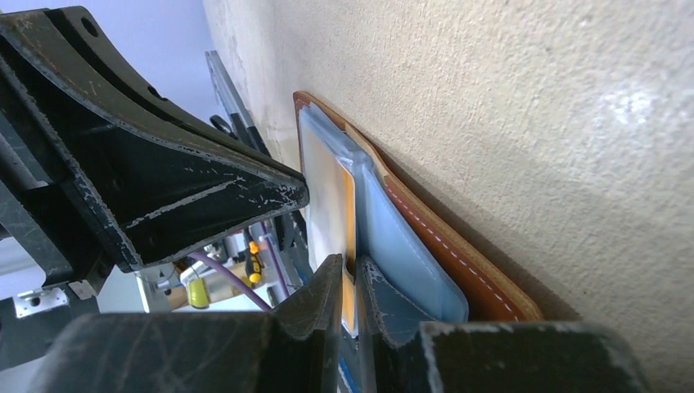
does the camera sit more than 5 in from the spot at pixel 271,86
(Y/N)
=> Y
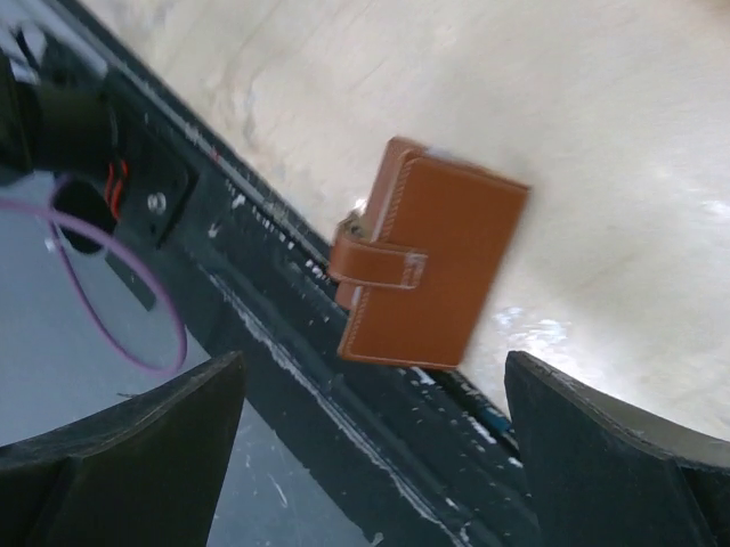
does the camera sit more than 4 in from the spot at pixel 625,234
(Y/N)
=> Y
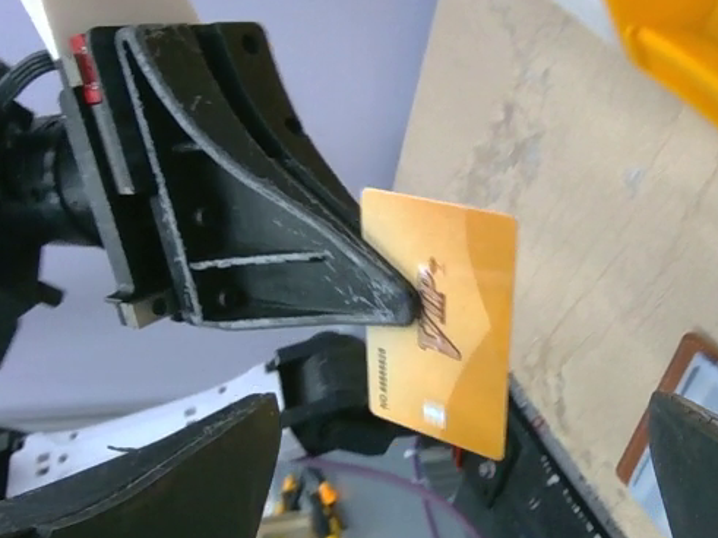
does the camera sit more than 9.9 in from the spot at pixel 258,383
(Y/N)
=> Y
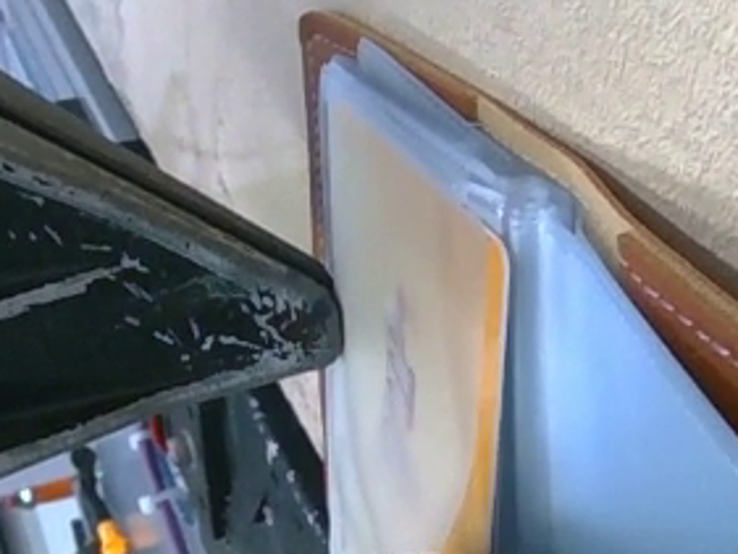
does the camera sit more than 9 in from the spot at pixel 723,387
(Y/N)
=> N
